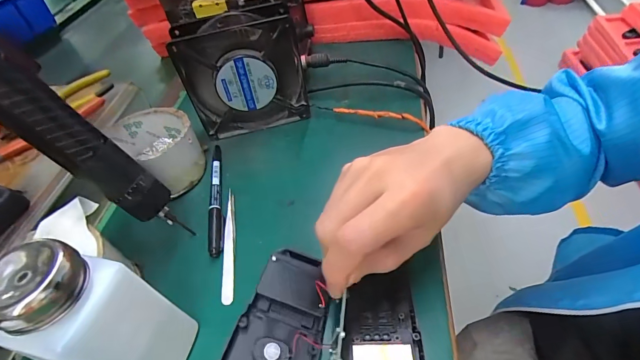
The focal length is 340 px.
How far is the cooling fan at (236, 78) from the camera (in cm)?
36.6
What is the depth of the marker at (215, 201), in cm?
33.2
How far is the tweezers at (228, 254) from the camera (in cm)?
29.5
